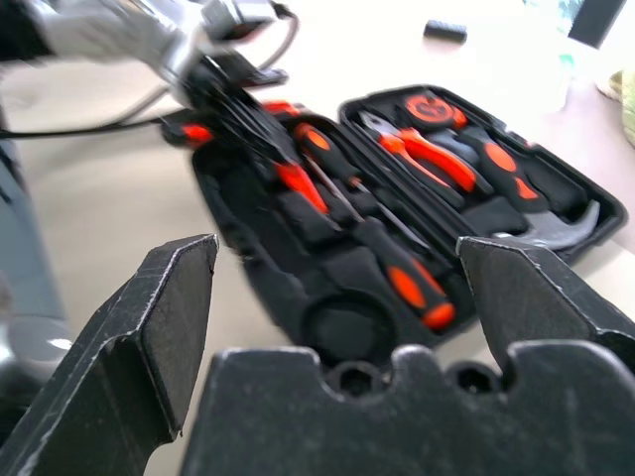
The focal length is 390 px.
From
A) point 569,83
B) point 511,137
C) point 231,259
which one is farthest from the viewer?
point 569,83

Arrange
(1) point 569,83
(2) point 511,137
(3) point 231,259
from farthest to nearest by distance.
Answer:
(1) point 569,83 → (2) point 511,137 → (3) point 231,259

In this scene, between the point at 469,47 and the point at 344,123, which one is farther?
the point at 469,47

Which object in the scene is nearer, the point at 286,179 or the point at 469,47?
the point at 286,179

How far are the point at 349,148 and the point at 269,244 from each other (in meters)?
0.127

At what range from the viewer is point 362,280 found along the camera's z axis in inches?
9.85

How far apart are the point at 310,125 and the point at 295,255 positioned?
0.473 ft

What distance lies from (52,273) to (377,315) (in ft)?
0.736

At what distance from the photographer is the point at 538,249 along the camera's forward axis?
77mm

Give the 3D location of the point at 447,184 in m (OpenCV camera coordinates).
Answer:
(0.110, -0.043, 0.322)

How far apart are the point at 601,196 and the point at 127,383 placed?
1.169 feet

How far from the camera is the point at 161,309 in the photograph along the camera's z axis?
0.065 metres

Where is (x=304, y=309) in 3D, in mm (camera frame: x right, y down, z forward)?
(-6, 43, 233)

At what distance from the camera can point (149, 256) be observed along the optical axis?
7.7cm

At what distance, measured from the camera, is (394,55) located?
0.490 meters

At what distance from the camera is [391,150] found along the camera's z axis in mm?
341

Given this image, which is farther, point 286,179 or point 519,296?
point 286,179

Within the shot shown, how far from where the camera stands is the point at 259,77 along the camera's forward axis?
316 mm

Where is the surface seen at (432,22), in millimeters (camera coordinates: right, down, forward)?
(169, -306, 554)

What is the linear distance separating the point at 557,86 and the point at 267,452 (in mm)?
596

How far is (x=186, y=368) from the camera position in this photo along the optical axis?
7.3 centimetres

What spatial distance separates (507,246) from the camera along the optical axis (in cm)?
8.1
